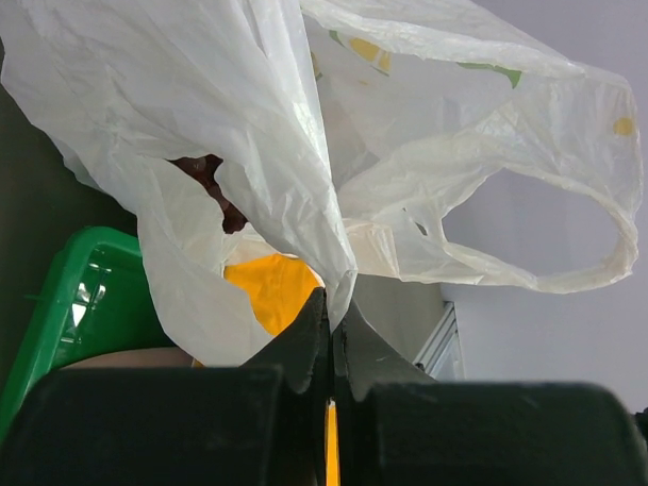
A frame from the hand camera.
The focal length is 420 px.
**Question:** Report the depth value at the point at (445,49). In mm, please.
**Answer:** about 181 mm

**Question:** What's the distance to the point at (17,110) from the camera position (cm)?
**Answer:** about 27.1 cm

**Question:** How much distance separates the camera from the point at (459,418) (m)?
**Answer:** about 0.032 m

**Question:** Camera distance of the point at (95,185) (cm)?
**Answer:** about 30.5 cm

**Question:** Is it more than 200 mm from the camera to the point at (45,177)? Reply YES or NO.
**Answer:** YES

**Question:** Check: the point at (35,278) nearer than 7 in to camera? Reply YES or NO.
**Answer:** NO

